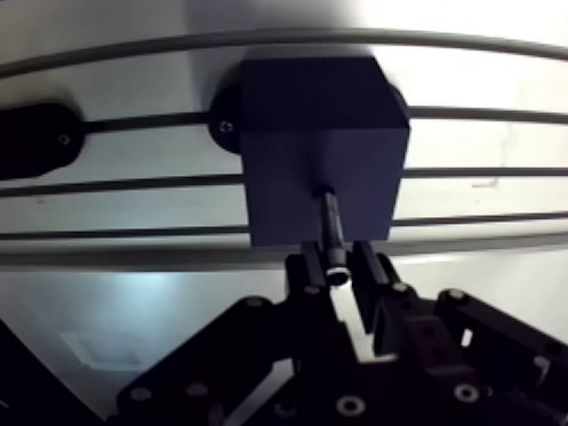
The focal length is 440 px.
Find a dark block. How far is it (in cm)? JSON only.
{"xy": [324, 123], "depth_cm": 18.4}
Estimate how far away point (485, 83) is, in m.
0.234
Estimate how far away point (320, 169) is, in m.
0.195
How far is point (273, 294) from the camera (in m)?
0.372
